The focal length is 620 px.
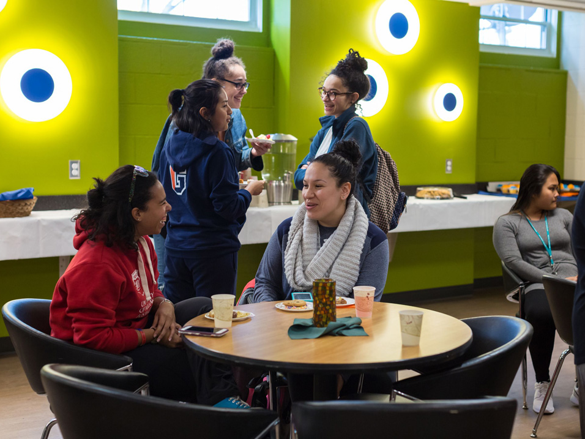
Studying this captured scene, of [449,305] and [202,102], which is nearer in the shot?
[202,102]

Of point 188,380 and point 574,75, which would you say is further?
point 574,75

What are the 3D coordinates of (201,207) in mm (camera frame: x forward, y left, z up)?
(2731, 401, 51)

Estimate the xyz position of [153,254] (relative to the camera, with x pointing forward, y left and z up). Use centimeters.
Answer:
(232, 51, -13)

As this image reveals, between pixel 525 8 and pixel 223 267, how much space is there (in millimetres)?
4602

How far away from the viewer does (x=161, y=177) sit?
9.47 ft

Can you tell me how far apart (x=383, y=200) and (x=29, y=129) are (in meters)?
2.17

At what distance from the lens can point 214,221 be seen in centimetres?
275

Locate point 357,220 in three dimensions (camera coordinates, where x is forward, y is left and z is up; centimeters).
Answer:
(241, -25, 0)

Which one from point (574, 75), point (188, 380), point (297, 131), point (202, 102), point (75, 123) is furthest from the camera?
point (574, 75)

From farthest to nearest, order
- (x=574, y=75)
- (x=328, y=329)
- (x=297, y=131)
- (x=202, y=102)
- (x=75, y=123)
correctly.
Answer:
(x=574, y=75) → (x=297, y=131) → (x=75, y=123) → (x=202, y=102) → (x=328, y=329)

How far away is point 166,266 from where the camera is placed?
2841 mm

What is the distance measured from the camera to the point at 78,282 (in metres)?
1.86

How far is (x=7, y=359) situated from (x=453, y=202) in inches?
129

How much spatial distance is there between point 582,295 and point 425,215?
2.98 meters

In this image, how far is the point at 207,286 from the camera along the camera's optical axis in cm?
271

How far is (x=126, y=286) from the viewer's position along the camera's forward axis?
1996mm

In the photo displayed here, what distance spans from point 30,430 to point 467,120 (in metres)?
4.07

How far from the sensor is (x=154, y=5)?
4.39m

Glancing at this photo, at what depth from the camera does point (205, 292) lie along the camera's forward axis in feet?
8.91

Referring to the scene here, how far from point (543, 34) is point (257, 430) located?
5708mm

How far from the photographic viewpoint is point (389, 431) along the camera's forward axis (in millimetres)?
1278

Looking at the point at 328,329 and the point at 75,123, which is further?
the point at 75,123
